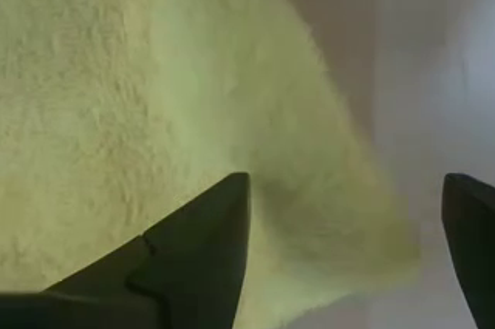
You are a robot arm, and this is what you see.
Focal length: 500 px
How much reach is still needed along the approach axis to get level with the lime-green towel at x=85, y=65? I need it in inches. 1.6
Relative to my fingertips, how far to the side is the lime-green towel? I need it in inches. left: 2.8
